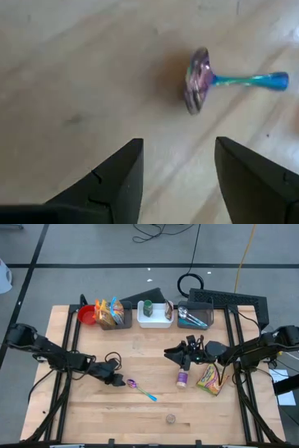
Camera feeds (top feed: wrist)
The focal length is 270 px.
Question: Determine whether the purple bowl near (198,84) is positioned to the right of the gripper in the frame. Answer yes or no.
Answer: Yes

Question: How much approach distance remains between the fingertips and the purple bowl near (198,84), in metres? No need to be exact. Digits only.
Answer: 0.03

